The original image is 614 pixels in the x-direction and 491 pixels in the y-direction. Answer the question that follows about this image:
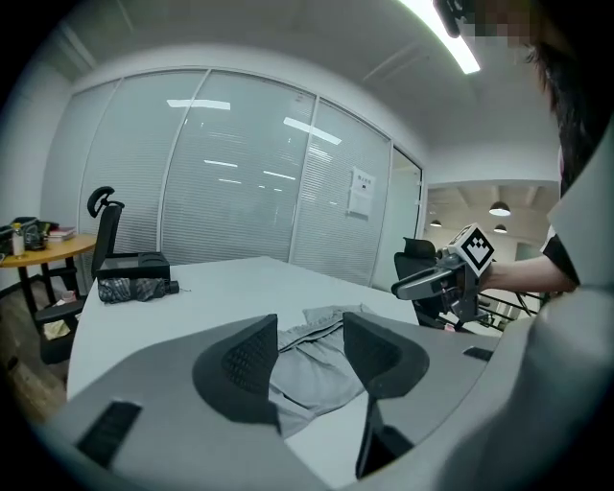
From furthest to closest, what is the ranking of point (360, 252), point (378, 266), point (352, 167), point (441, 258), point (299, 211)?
point (378, 266), point (360, 252), point (352, 167), point (299, 211), point (441, 258)

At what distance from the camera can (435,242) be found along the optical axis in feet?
8.98

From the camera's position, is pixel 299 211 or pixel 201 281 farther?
pixel 299 211

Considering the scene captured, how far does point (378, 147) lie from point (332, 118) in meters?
0.68

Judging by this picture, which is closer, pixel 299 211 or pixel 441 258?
pixel 441 258

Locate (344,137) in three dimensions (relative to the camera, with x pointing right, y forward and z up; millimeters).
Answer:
(383, 1280, 1112)

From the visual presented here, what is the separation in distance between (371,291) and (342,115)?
1713mm

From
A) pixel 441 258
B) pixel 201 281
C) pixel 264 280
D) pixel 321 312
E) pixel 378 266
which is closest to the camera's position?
pixel 441 258

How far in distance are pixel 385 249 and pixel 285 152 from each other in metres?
1.65

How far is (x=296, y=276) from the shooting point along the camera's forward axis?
75.9 cm

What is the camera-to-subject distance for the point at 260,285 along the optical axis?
57.5 cm

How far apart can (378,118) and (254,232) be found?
2058mm

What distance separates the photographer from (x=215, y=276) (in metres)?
0.56

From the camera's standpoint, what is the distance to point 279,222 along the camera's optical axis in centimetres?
118.0

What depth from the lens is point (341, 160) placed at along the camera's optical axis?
1307 mm

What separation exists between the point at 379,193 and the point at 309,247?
1087 millimetres

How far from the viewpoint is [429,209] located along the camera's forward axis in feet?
7.98

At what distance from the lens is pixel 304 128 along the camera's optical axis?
1.11 metres

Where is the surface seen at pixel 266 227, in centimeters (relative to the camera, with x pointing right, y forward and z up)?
(-33.7, 114.4, 13.8)

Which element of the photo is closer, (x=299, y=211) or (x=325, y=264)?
(x=299, y=211)

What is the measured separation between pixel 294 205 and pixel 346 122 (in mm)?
1123

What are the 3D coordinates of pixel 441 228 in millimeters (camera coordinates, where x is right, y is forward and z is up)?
(3146, 2690, 377)

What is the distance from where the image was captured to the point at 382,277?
1.88m
